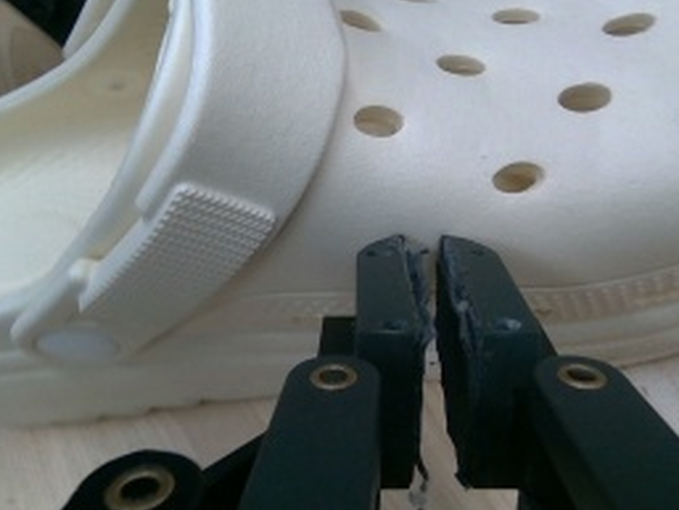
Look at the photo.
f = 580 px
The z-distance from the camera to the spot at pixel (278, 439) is 0.06 metres.
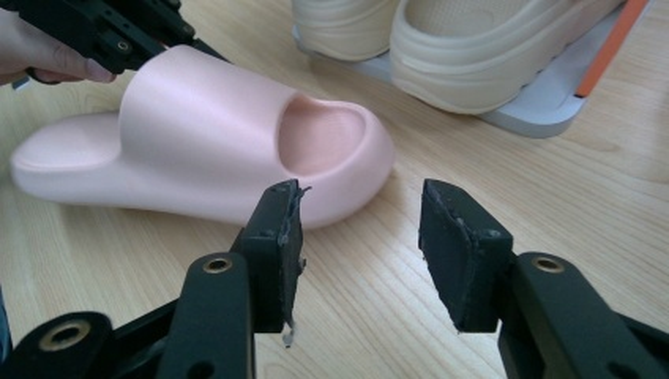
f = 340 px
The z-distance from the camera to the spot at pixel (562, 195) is 0.19 metres.
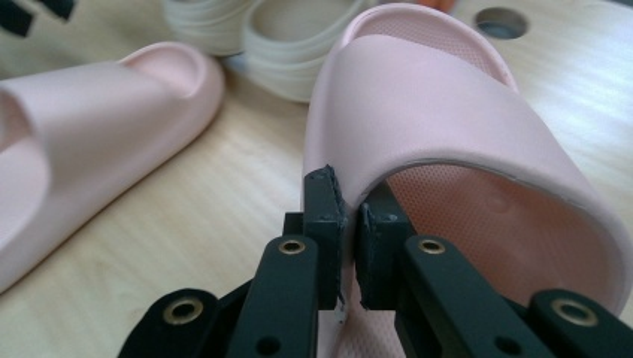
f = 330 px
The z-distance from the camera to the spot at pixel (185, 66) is 0.26 metres.
